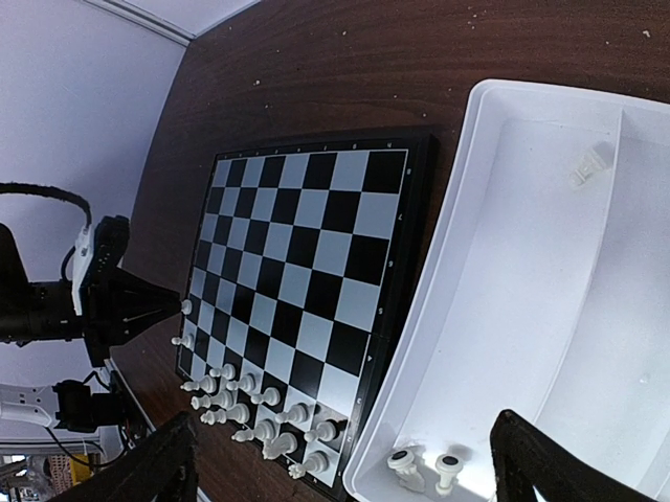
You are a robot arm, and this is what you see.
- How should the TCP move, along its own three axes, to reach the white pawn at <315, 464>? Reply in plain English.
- For the tool tip to get to the white pawn at <315, 464>, move it 2.1 centimetres to the left, 15.4 centimetres down and 8.5 centimetres forward.
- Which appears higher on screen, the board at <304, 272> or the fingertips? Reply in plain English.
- The board at <304, 272> is higher in the picture.
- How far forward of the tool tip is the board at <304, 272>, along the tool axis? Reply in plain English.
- Projected onto the approach axis, the distance from the fingertips to the board comes to 18.6 centimetres.
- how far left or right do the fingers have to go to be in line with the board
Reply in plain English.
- To line the gripper up with the board, it needs to move 3.1 centimetres to the left.
